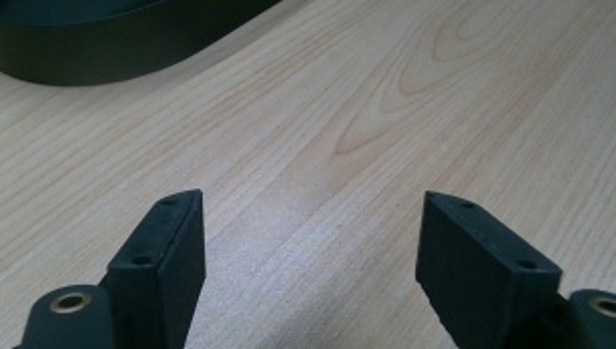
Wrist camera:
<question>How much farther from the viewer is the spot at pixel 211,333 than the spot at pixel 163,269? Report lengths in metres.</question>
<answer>about 0.056 m</answer>
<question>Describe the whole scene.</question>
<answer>Two dark gripper fingers reach in from the bottom corners, held apart over a pale, wood-look surface. Part of a dark object with a rounded edge shows at the top left, and the space between the fingers is empty.</answer>
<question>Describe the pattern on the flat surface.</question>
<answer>It has a wood-grain pattern of fine diagonal lines with some pointed, nested arches.</answer>
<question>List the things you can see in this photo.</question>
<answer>A wooden-looking surface, part of a dark object with a curved edge, and two dark gripper fingers.</answer>
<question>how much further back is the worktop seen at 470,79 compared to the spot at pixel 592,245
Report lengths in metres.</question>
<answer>about 0.053 m</answer>
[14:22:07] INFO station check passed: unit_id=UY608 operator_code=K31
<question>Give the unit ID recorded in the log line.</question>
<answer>UY608</answer>
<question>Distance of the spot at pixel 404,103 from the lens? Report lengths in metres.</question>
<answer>about 0.189 m</answer>
